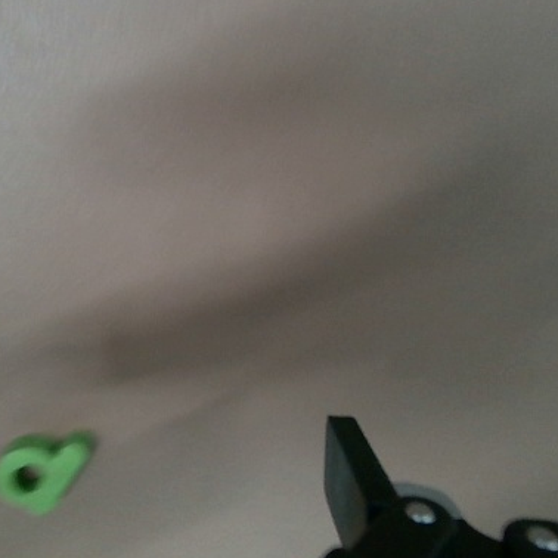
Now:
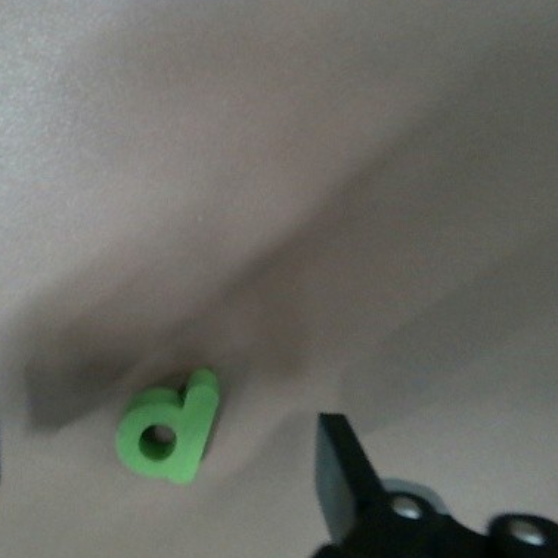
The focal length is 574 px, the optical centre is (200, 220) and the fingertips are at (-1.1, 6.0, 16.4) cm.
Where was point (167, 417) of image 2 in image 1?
[41, 461]
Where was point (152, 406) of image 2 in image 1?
[33, 450]
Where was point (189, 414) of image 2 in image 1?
[60, 464]
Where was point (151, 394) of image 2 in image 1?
[34, 440]
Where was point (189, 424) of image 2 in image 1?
[57, 471]
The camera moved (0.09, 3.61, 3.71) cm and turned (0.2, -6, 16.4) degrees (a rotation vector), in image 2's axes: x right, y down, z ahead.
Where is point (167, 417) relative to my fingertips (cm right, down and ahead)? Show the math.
Same point in image 1: (41, 461)
Lens distortion: small
With the camera's turn undone = (41, 461) rotated by (-0.2, 6, -16.4) degrees = (176, 485)
Parallax in y = 485 − 417 = 68 px
Pixels from centre = 485 − 220 = 265 px
Depth = (focal length × move down − pixels from centre × move ahead) / parallax = (574 × 3.61 − 265 × 3.71) / 68 = (2072.14 − 983.15) / 68 = 1088.99 / 68 = 16.0 cm
Right of the camera = (x − centre x) × depth / focal length = (167 − 200) × 16.0 / 574 = -0.9 cm
Down from the camera = (y − centre y) × depth / focal length = (417 − 220) × 16.0 / 574 = 5.5 cm
Offset = (right, down, depth) − fingertips = (-0.9, 5.5, 16.0) − (-1.1, 6.0, 16.4) = (0.2, -0.5, -0.4) cm
If I closed now, would that point be between the fingertips? yes
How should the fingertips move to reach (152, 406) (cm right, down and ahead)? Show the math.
Same point in image 1: (33, 450)
Lens distortion: small
With the camera's turn undone = (33, 450) rotated by (-0.2, 6, -16.4) degrees = (166, 477)
Parallax in y = 477 − 406 = 71 px
Pixels from centre = 477 − 220 = 257 px
Depth = (focal length × move down − pixels from centre × move ahead) / parallax = (574 × 3.61 − 257 × 3.71) / 71 = (2072.14 − 953.47) / 71 = 1118.67 / 71 = 15.8 cm
Right of the camera = (x − centre x) × depth / focal length = (152 − 200) × 15.8 / 574 = -1.3 cm
Down from the camera = (y − centre y) × depth / focal length = (406 − 220) × 15.8 / 574 = 5.1 cm
Offset = (right, down, depth) − fingertips = (-1.3, 5.1, 15.8) − (-1.1, 6.0, 16.4) = (-0.2, -0.9, -0.6) cm
If I closed now, would that point be between the fingertips? yes
